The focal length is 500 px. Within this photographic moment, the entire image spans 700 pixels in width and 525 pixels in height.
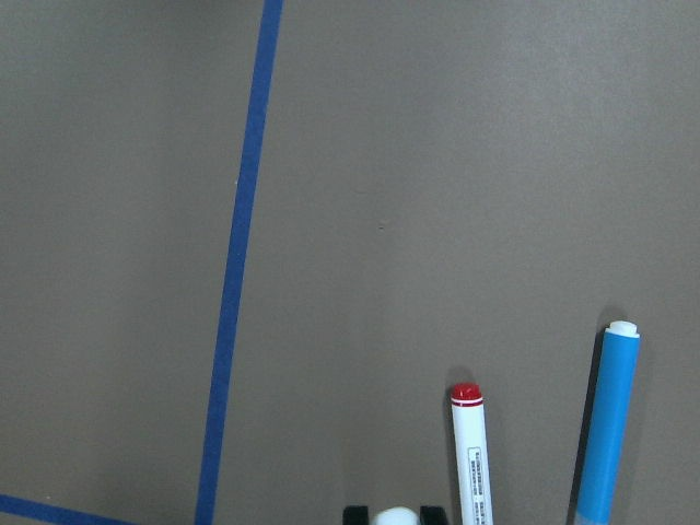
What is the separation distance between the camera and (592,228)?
0.25 m

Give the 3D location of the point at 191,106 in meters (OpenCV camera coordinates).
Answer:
(-0.084, -0.081, 0.267)

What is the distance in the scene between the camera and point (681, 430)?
25.0 centimetres

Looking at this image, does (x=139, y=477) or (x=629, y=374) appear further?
(x=139, y=477)

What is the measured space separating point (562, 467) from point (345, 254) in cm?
15.4

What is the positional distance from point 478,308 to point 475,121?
9.5 cm

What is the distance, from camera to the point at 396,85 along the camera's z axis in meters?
0.26

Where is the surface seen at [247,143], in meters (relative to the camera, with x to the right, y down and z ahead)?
(-0.054, -0.061, 0.265)

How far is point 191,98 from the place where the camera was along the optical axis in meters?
0.27

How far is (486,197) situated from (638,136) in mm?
80

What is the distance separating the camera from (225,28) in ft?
0.87

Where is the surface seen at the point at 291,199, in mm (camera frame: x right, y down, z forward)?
(-31, -32, 263)

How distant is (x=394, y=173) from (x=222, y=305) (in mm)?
114

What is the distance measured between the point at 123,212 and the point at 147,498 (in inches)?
6.09

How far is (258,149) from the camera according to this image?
26.4 centimetres

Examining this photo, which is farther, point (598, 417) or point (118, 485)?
point (118, 485)

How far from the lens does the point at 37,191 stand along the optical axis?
0.27 m

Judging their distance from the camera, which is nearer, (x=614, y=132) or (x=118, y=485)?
(x=614, y=132)

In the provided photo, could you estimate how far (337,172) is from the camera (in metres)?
0.26

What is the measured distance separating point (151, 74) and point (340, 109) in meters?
0.10

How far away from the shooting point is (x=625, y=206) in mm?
250
